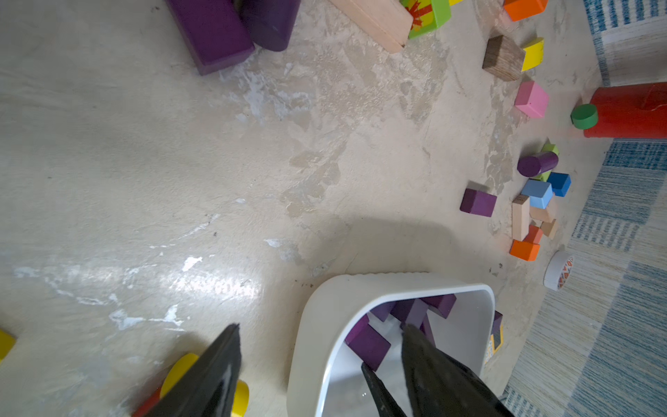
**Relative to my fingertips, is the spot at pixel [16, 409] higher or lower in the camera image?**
The spot at pixel [16, 409] is lower in the camera image.

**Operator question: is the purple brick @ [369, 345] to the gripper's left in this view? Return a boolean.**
False

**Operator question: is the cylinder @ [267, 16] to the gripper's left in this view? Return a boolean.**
True

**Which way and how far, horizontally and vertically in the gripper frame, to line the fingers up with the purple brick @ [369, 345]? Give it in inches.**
It's 2 inches to the right and 6 inches down.

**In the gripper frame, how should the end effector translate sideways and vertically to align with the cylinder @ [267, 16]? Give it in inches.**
The sideways and vertical offset from the gripper's axis to the cylinder @ [267, 16] is 1 inch to the left and 5 inches up.

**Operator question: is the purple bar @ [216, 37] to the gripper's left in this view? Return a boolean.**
True

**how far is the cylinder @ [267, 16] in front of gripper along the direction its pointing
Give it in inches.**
Roughly 4 inches.

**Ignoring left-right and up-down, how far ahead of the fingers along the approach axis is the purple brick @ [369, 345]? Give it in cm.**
Estimated 9 centimetres.

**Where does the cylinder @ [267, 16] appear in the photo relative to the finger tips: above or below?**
In the photo, the cylinder @ [267, 16] is above the finger tips.

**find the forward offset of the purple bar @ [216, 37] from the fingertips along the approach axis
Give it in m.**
0.08 metres ahead.

